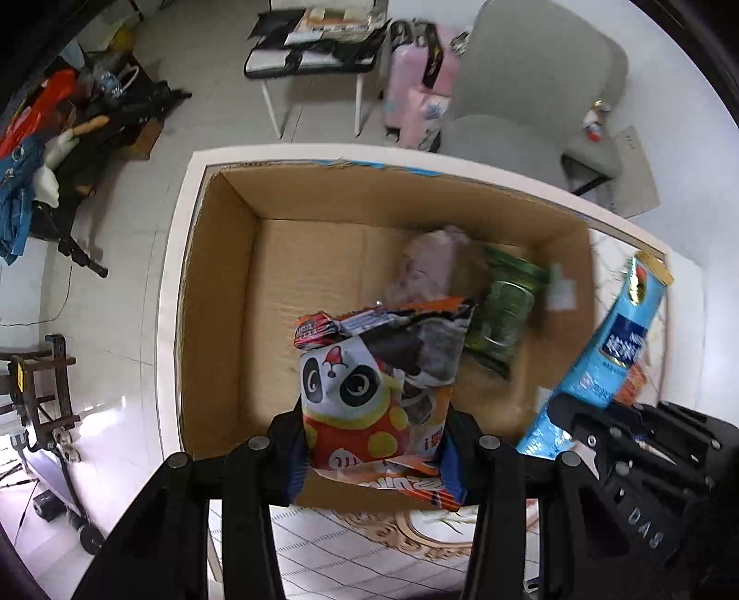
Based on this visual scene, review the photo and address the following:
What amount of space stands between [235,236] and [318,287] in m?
0.098

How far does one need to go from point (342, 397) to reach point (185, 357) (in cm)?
16.5

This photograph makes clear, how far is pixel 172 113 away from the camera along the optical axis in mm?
982

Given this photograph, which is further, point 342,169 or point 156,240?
point 156,240

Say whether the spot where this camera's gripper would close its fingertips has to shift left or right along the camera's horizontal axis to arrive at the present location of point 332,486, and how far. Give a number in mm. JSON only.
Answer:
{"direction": "left", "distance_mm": 32}

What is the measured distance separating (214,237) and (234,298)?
2.76 inches

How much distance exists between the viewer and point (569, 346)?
0.737ft

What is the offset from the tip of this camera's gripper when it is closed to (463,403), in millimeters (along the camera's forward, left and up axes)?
(159, -101, -64)

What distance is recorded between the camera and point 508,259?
0.257 m

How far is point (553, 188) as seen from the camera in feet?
1.018

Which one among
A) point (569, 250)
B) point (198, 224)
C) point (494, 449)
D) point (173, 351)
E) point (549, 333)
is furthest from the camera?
point (173, 351)

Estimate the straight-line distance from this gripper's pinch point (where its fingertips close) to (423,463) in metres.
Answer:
0.055

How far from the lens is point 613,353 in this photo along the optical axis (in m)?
0.103

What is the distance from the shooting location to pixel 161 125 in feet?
3.157

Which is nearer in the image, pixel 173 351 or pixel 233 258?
pixel 233 258

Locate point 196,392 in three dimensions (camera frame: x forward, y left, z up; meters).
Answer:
(0.189, 0.140, -0.062)

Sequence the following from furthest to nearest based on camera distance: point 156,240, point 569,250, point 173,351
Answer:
point 156,240, point 173,351, point 569,250

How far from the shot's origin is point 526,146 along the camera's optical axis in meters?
0.620

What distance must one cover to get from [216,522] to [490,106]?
3.476 feet

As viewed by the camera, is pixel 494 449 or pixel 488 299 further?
pixel 488 299

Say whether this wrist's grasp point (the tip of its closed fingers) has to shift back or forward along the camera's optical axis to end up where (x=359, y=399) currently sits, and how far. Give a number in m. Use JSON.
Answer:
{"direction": "back", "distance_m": 0.054}

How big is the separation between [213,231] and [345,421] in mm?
198

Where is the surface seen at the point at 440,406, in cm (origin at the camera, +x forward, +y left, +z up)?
(7.6, -2.0, -2.6)

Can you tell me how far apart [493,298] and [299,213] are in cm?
20.8

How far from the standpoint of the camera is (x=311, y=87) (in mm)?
1024

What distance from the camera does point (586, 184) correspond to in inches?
33.66

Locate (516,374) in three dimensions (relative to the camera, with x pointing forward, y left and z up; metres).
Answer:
(0.293, -0.169, -0.070)
